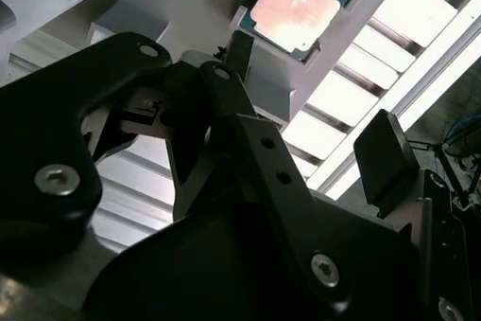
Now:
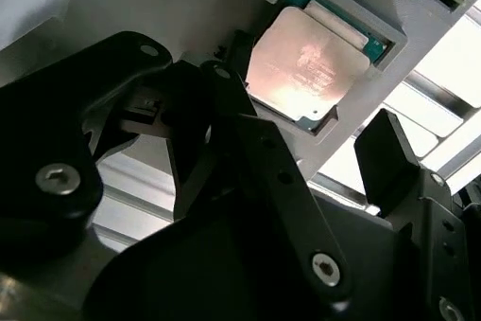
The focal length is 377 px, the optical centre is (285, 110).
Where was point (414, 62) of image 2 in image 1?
[373, 8]
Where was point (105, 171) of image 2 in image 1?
hidden
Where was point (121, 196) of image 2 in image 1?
hidden
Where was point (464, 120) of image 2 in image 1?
[416, 58]
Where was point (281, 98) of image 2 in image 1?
[278, 34]
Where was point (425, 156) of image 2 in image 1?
[389, 89]
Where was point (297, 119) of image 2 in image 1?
[290, 51]
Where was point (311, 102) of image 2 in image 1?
[300, 36]
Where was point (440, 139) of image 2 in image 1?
[400, 74]
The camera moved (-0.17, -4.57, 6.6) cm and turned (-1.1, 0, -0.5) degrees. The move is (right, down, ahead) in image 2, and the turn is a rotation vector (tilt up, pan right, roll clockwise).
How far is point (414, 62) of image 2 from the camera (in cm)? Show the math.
Same point in image 1: (373, 8)
Lens distortion: small
Corrected for the turn = (373, 8) rotated by (1.1, 0, 0.5) degrees = (374, 1)
Disparity in y = 1 − 62 = -61 px
Pixels from centre = 1 − 110 = -109 px
Depth = (focal length × move down − pixels from centre × move ahead) ÷ disparity = (377 × (-4.57) − (-109) × 6.6) ÷ (-61) = (-1722.89 − (-719.4)) ÷ (-61) = -1003.49 ÷ (-61) = 16.5 cm
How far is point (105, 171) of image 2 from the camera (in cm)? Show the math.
Same point in image 1: hidden, so can't triangulate
Estimated depth ≈ 21.9 cm
